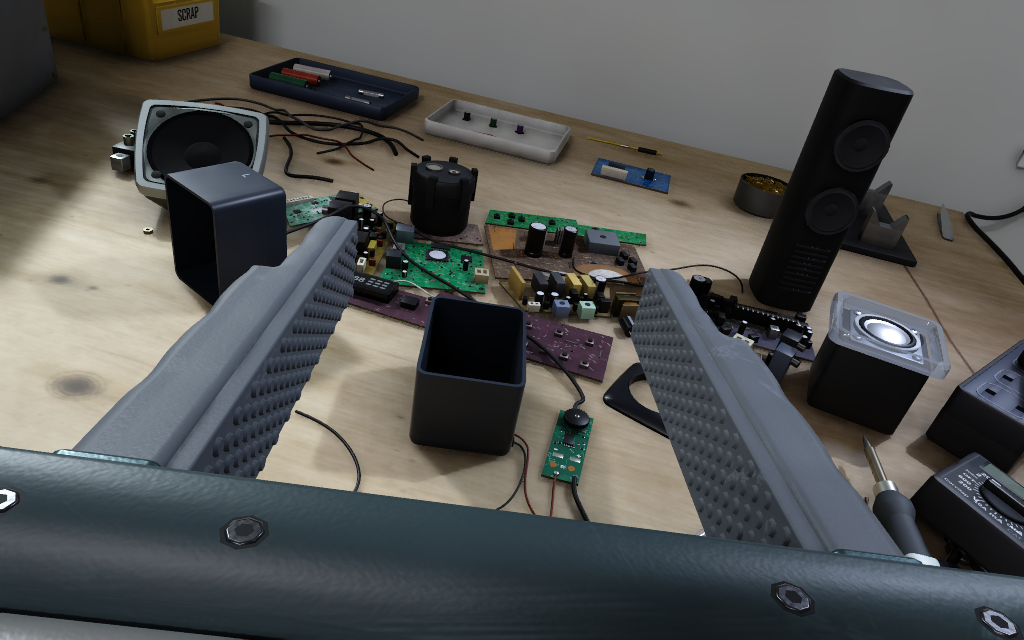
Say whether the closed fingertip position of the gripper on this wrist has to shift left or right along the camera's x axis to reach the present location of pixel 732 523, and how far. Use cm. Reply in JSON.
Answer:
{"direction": "right", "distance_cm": 4.4}

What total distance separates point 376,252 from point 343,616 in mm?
500

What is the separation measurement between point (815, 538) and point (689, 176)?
2.577 feet

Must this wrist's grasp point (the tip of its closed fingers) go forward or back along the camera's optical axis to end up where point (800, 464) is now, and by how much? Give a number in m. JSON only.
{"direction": "back", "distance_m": 0.089}

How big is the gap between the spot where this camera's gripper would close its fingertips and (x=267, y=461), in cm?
20.9

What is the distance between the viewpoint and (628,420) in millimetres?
430

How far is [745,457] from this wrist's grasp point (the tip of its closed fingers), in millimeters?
103

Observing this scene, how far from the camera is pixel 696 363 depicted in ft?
0.506

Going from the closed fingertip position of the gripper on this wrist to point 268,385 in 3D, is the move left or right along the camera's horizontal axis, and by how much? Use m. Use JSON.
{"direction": "left", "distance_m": 0.041}

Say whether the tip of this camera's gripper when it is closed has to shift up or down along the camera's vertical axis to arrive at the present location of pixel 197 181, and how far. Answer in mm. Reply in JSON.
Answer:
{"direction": "up", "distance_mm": 76}

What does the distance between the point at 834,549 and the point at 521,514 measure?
5.1cm

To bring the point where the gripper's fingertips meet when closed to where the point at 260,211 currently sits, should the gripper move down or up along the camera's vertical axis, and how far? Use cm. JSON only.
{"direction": "up", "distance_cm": 5.8}

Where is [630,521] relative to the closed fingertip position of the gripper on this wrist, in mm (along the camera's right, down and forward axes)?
(66, 118, 152)

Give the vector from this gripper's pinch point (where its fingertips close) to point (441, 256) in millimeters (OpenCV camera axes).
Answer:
(-54, -40, 349)

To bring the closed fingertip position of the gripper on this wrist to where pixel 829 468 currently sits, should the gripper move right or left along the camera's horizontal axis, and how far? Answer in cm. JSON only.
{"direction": "right", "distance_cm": 6.0}

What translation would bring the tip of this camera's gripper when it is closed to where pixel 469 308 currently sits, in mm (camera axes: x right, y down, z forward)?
(-22, 5, 211)

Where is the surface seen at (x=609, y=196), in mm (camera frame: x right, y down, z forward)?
(106, -134, 740)

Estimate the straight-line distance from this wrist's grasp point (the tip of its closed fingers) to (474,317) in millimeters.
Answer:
216

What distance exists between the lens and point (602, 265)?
59.5 centimetres

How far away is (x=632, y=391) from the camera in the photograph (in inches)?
17.93
